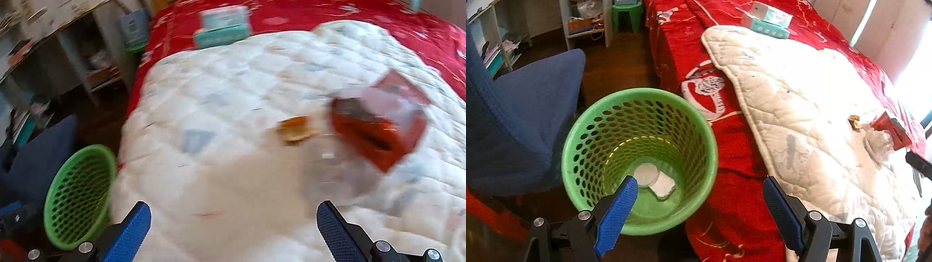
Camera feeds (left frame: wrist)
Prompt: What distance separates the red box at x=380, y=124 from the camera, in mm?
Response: The camera is 141 mm from the red box at x=380, y=124.

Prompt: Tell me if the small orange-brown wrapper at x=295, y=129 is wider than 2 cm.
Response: Yes.

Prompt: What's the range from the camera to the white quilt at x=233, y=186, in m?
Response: Its depth is about 0.229 m.

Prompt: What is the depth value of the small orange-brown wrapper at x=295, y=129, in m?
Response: 0.272 m from the camera.

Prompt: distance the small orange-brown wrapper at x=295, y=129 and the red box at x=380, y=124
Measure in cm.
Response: ~13.6 cm

